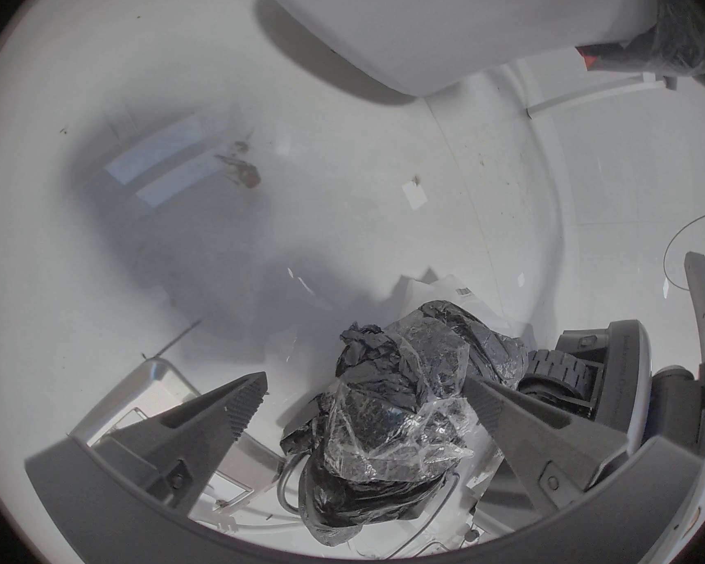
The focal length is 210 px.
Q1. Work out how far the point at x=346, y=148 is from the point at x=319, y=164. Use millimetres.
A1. 25 mm

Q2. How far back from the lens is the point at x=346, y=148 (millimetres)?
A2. 124 mm

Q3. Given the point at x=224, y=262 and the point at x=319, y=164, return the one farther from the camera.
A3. The point at x=319, y=164

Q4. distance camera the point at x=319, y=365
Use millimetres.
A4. 124 mm

